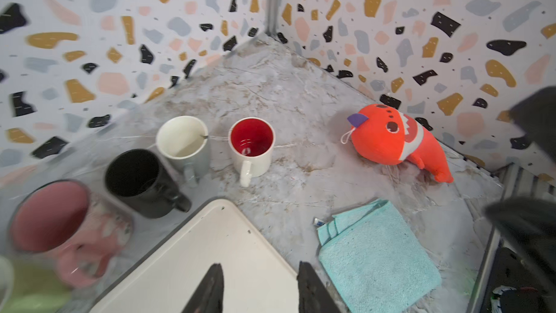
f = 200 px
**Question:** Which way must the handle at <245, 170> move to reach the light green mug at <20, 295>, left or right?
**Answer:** left

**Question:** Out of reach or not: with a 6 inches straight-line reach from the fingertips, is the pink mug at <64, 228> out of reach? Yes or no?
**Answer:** yes

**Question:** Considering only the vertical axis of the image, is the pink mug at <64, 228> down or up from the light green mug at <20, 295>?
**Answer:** up

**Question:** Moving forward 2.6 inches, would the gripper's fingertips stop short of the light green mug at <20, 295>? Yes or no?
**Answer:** yes

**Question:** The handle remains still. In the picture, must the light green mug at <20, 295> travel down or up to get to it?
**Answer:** up

